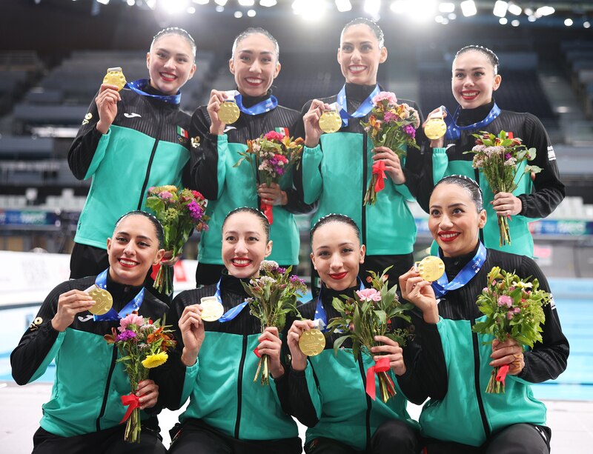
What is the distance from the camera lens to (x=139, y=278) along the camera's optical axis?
3102 millimetres

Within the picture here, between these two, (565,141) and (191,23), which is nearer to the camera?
(565,141)

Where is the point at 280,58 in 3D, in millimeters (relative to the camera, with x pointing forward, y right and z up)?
(27062, -767, 8132)

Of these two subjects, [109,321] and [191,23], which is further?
[191,23]

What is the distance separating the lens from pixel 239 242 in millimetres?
3135

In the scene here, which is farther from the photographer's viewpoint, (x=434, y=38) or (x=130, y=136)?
(x=434, y=38)

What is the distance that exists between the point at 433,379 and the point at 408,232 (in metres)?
1.12

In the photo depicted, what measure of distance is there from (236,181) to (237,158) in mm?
170

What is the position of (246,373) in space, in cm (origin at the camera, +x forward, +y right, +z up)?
(294, -26, -77)

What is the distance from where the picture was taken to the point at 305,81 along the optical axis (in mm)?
26312

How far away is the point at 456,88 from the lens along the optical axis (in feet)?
11.8

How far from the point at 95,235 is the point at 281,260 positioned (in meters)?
1.21

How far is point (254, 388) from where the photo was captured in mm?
2922

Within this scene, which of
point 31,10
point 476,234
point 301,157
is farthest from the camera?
point 31,10

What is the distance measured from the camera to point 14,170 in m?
19.6

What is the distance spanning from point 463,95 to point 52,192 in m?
17.5

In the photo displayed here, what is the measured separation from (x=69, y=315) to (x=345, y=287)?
139cm

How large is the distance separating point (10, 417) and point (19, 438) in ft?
1.81

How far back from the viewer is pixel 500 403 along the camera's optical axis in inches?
107

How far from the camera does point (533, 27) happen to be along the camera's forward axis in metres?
25.0

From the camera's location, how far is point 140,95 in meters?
3.91

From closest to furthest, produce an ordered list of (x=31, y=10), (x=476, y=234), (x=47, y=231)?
1. (x=476, y=234)
2. (x=47, y=231)
3. (x=31, y=10)

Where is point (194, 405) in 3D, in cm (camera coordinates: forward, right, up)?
(296, -54, -94)
